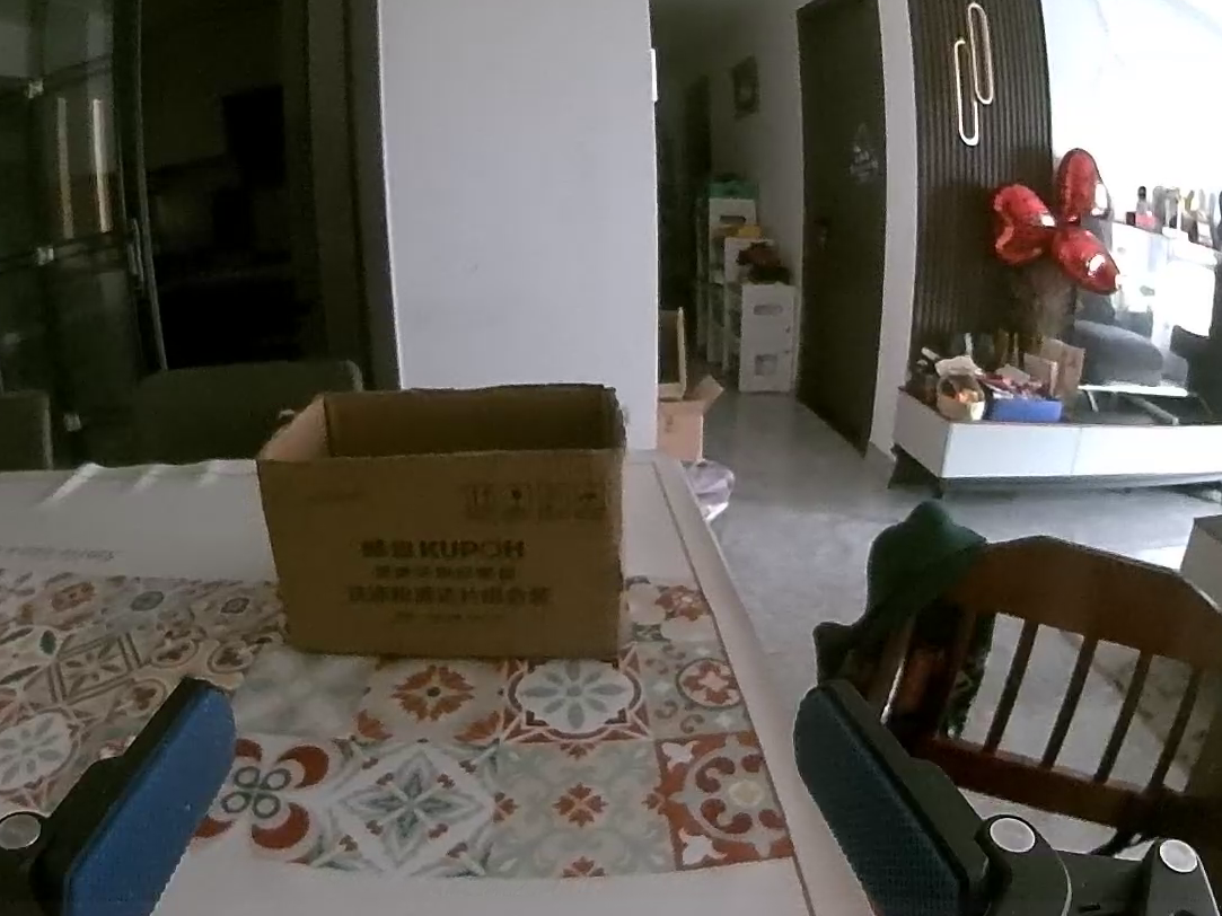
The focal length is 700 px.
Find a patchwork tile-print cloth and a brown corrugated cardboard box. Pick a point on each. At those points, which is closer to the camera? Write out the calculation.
Patchwork tile-print cloth: at (406, 767), depth ≈ 37.0 cm
Brown corrugated cardboard box: at (432, 522), depth ≈ 41.9 cm
Comparison: 37.0 < 41.9
Closer: patchwork tile-print cloth
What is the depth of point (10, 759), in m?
0.35
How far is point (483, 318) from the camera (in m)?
1.53
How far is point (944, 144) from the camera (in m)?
1.92
